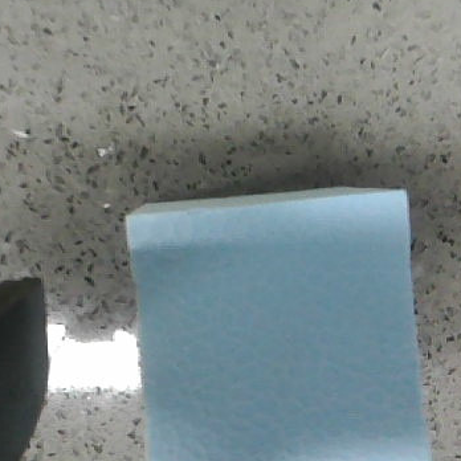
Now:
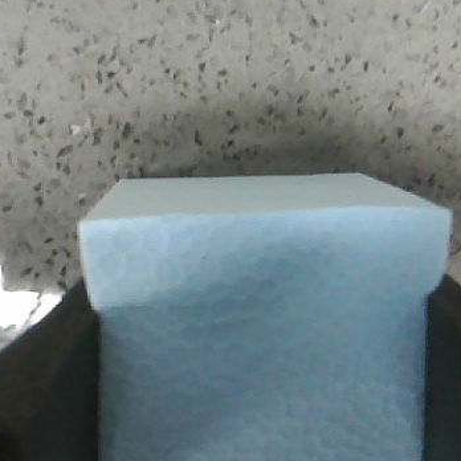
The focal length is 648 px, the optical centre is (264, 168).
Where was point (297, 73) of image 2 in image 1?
[283, 105]
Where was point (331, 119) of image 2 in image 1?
[312, 142]
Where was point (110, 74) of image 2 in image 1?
[131, 108]
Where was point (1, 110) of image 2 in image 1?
[42, 137]
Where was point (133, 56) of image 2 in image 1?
[149, 93]
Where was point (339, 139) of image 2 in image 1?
[319, 159]
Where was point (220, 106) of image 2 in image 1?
[220, 132]
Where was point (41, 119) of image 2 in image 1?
[74, 144]
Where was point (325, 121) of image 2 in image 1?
[306, 144]
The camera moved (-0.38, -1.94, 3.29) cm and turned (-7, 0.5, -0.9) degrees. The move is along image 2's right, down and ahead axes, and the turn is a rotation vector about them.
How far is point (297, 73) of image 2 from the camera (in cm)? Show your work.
In image 1: (283, 105)
Lens distortion: small
Corrected for the turn = (283, 105) rotated by (7, -0.5, 0.9) degrees = (279, 24)
Shift in y = 24 - 73 = -49 px
Pixels from centre = 24 - 168 = -144 px
Depth = (focal length * move down - pixels from centre * move ahead) / shift = (648 * (-1.94) - (-144) * 3.29) / (-49) = (-1257.12 - (-473.76)) / (-49) = -783.36 / (-49) = 16.0 cm
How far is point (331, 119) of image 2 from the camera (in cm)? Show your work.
In image 1: (312, 142)
Lens distortion: small
Corrected for the turn = (312, 142) rotated by (7, -0.5, 0.9) degrees = (308, 63)
Shift in y = 63 - 119 = -56 px
Pixels from centre = 63 - 168 = -105 px
Depth = (focal length * move down - pixels from centre * move ahead) / shift = (648 * (-1.94) - (-105) * 3.29) / (-56) = (-1257.12 - (-345.45)) / (-56) = -911.67 / (-56) = 16.3 cm
